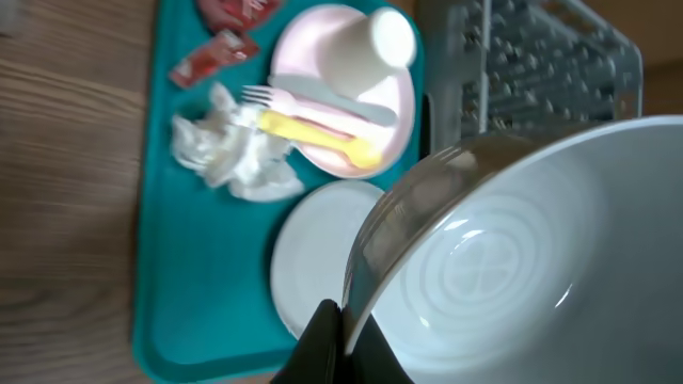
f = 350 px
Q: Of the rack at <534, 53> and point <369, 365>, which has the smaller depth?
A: point <369, 365>
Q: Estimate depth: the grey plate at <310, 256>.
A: around 36.9 cm
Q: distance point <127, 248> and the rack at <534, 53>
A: around 65.7 cm
